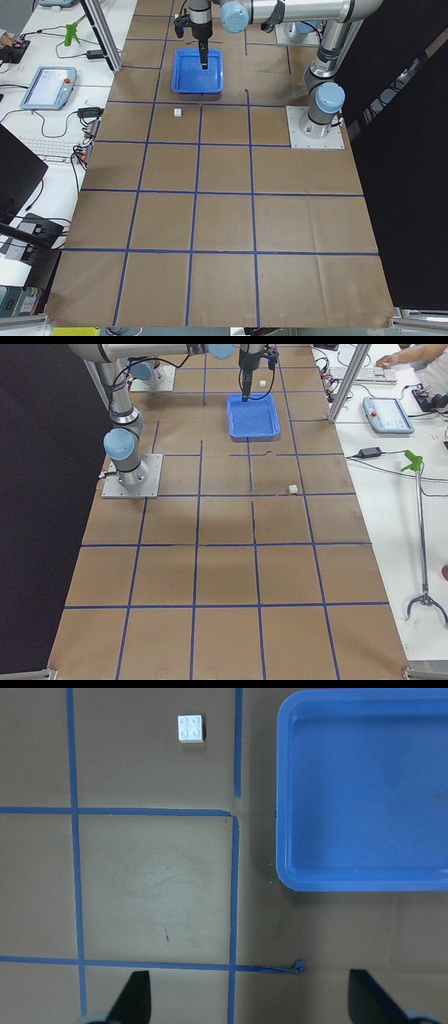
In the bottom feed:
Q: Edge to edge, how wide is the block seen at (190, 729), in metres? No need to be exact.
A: 0.04 metres
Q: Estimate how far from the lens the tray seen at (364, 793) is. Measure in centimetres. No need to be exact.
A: 46 centimetres
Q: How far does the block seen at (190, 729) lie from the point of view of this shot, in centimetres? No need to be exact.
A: 45 centimetres
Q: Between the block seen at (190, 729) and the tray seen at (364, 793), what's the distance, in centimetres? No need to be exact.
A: 26 centimetres
